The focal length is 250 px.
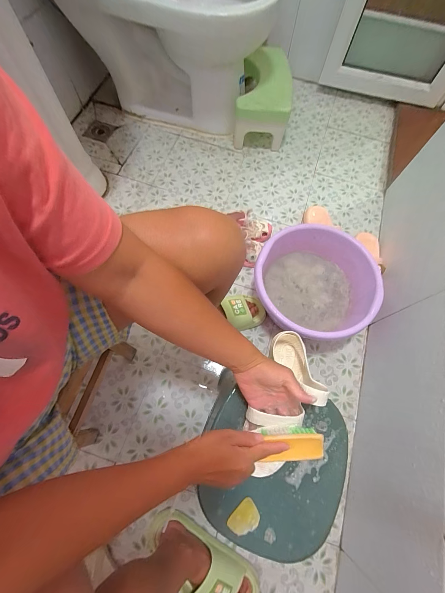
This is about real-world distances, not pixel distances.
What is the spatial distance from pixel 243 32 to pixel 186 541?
1436 mm

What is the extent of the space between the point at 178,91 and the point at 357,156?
0.859 m

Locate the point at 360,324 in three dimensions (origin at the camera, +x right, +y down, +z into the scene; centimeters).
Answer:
(36.1, 7.4, 64.0)

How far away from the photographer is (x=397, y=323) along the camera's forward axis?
675mm

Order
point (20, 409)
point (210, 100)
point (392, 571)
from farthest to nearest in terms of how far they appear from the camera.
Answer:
point (210, 100)
point (392, 571)
point (20, 409)

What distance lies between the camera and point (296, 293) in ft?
2.579

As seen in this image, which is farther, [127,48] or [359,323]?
[127,48]

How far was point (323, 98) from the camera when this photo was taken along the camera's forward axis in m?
1.292

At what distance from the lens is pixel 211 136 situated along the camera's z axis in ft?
3.881

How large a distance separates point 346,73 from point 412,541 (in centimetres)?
166.1

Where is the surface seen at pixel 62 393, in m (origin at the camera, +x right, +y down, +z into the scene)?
(-0.300, 0.185, 0.464)

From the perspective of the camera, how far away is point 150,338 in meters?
0.772

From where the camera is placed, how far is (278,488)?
0.398 meters

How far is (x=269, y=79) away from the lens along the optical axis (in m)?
1.016

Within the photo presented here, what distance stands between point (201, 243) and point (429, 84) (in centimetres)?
150.5

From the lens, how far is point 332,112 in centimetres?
123.6

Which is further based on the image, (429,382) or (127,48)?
(127,48)

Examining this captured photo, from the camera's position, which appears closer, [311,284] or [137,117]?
[311,284]

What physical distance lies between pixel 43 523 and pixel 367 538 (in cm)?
66.2

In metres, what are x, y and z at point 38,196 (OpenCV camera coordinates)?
(-0.133, -0.071, 0.188)

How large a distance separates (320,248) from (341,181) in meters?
0.458

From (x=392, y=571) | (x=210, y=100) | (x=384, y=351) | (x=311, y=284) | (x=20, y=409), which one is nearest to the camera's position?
(x=20, y=409)

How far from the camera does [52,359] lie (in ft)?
0.879
